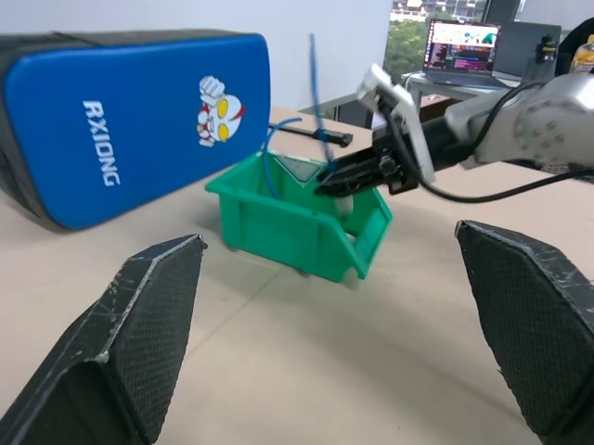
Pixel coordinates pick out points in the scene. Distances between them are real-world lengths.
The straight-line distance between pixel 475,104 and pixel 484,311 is 275mm.
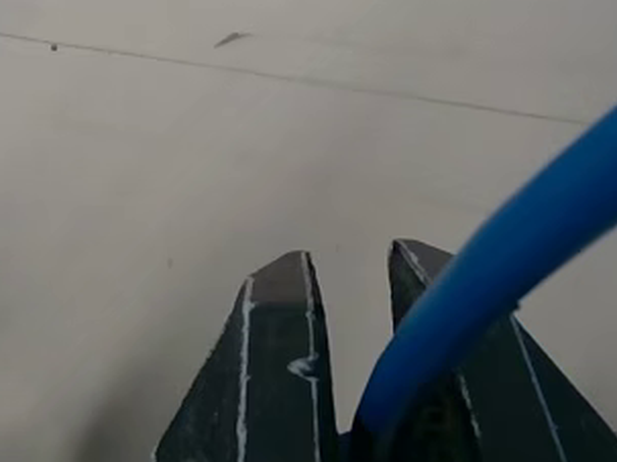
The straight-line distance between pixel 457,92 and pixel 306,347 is 173mm.
